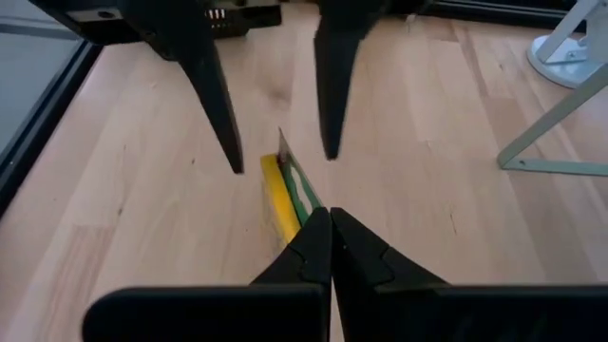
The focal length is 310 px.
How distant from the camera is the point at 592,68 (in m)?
0.418

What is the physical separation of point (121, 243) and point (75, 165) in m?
0.097

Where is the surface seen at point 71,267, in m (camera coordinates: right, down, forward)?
(-0.182, 0.077, 0.241)

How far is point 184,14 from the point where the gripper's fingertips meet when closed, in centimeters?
9.7

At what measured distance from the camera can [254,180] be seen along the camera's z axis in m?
0.295

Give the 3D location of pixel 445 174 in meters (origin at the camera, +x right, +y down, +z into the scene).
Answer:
(0.147, 0.005, 0.319)

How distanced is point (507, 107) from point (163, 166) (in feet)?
1.322

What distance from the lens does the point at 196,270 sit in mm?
248

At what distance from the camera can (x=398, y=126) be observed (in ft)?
1.142

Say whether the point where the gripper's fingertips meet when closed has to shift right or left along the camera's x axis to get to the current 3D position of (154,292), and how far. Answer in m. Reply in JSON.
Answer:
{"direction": "left", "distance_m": 0.027}

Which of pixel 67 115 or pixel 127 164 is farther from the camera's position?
pixel 67 115

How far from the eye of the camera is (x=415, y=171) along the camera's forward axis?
0.318 meters

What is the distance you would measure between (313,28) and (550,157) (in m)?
0.332

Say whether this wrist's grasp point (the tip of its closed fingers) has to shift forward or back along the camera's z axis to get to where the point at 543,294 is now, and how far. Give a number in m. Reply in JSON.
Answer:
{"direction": "back", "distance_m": 0.075}

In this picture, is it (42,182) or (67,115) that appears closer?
(42,182)

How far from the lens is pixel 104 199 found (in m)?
0.273

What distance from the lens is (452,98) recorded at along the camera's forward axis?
1.248 feet

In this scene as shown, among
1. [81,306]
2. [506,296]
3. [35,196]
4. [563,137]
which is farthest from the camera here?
[563,137]

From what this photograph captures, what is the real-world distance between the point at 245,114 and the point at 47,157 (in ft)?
0.632

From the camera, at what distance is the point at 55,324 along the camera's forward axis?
22.1 cm

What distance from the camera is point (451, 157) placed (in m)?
0.332

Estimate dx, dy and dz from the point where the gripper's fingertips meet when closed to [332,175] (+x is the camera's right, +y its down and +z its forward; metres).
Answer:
(0.018, -0.013, 0.197)

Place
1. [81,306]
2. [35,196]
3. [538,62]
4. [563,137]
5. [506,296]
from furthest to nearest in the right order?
[538,62] → [563,137] → [35,196] → [81,306] → [506,296]

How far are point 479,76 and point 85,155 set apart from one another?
0.471 m

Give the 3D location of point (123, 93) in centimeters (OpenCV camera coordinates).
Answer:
(-19.8, -8.4, 33.9)

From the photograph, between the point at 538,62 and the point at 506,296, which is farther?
the point at 538,62
